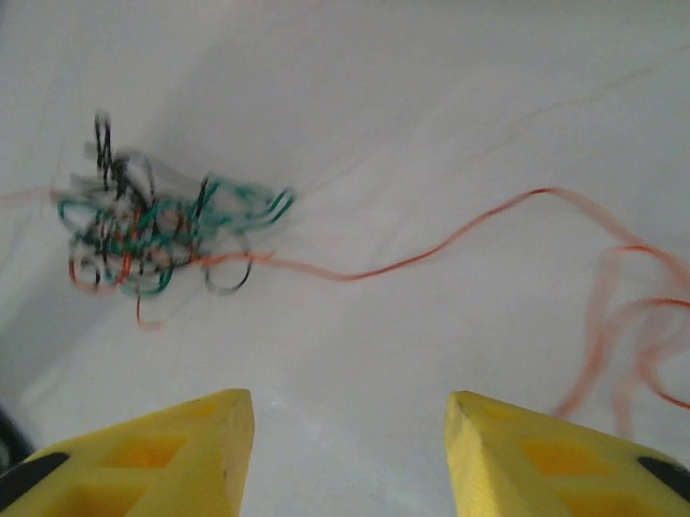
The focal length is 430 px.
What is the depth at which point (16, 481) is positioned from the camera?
0.192 ft

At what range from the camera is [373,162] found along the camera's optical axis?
25.2 cm

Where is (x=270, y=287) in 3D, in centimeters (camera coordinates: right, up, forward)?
(-4.6, -1.8, 27.0)

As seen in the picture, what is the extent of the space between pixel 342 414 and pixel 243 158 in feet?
0.588

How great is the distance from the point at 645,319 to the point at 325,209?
173mm

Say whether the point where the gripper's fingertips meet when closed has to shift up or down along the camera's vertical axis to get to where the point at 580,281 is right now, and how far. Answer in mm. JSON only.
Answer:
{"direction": "up", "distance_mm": 23}

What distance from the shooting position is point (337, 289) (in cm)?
25.0

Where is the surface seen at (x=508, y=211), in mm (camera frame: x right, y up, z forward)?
(85, 24, 217)

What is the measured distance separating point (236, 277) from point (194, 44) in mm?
190

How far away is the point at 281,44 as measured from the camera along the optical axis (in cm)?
29.2

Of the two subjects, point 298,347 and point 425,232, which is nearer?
point 425,232

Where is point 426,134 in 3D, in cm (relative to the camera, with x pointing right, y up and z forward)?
(4.7, 7.1, 24.1)

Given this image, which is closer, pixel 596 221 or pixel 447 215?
pixel 596 221

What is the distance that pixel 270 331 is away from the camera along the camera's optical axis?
266 mm

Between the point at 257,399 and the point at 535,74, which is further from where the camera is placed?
the point at 257,399

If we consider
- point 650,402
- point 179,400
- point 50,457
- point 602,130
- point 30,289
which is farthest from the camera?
point 30,289

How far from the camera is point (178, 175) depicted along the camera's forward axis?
0.315 m

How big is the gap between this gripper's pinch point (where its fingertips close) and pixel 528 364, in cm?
14.3

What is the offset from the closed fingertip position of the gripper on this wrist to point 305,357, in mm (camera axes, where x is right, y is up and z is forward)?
(-24, -25, 159)

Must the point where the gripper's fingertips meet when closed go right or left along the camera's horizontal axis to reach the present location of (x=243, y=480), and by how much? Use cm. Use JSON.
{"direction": "left", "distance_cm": 2.3}

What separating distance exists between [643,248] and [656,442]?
0.084 meters

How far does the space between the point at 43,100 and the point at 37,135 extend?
0.034 meters

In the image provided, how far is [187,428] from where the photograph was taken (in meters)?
0.073

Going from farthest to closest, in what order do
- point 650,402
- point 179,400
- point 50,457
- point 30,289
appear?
point 30,289
point 179,400
point 650,402
point 50,457

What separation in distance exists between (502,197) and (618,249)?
0.190 ft

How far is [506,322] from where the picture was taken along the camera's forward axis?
21.1cm

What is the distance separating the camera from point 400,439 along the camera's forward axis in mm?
224
